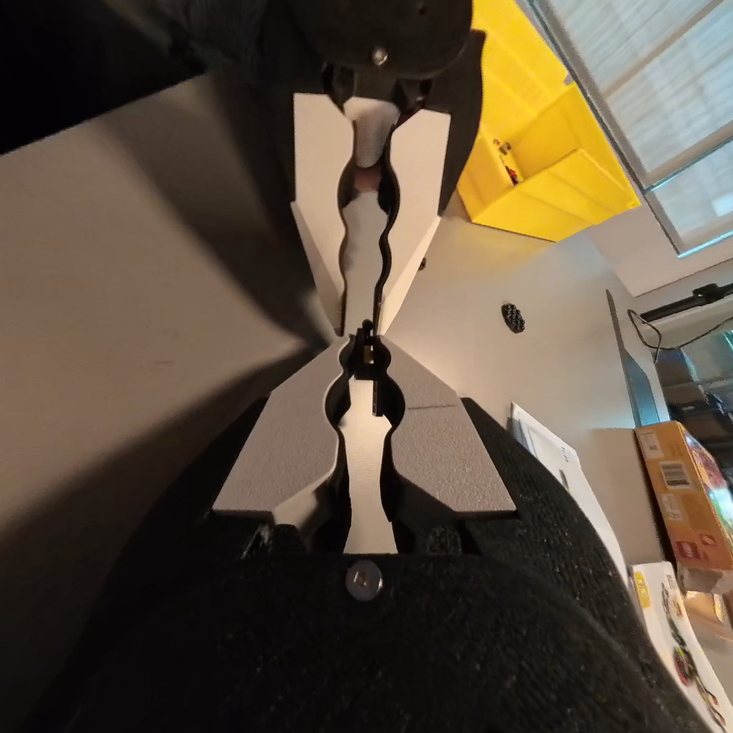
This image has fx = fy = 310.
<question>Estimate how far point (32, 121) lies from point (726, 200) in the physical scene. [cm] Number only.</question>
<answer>372.1</answer>
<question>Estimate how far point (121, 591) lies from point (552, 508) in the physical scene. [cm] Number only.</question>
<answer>8.2</answer>
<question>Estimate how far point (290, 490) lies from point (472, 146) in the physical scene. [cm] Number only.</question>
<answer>15.4</answer>
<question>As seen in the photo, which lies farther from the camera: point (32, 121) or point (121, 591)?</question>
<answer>point (32, 121)</answer>
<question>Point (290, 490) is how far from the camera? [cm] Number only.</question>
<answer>6.8</answer>
